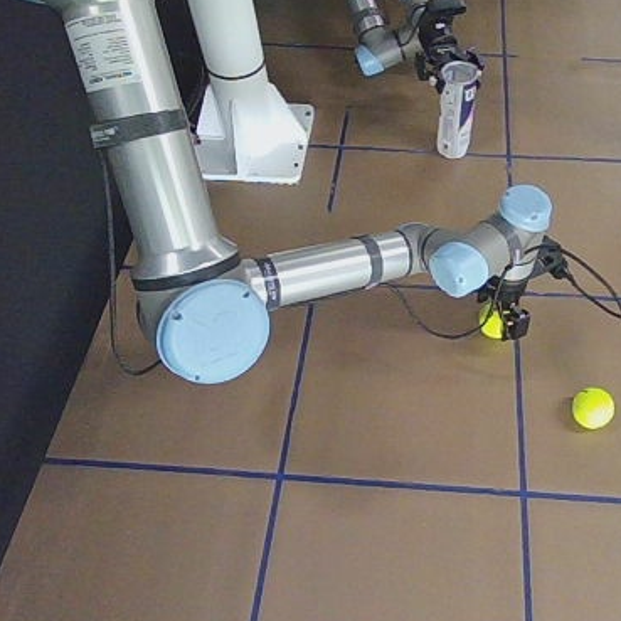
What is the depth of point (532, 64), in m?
1.683
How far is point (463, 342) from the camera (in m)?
1.168
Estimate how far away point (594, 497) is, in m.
1.002
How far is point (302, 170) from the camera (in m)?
1.415
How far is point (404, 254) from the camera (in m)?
0.944
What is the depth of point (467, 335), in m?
1.178
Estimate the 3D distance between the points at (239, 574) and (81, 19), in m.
0.765
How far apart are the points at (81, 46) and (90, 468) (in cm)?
71.6
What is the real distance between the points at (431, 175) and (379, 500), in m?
0.753
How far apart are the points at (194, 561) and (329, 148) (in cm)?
93.8
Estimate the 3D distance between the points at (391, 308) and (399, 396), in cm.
19.3
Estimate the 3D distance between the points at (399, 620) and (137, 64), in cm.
79.1
